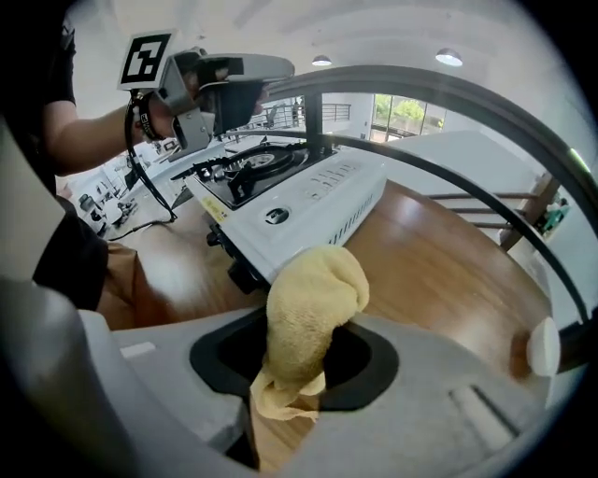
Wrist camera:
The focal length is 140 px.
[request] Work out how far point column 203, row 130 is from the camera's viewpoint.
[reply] 121 millimeters
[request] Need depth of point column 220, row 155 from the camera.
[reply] 932 millimeters
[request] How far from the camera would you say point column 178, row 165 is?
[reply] 760 millimeters
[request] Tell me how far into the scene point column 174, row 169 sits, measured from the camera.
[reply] 749 millimeters
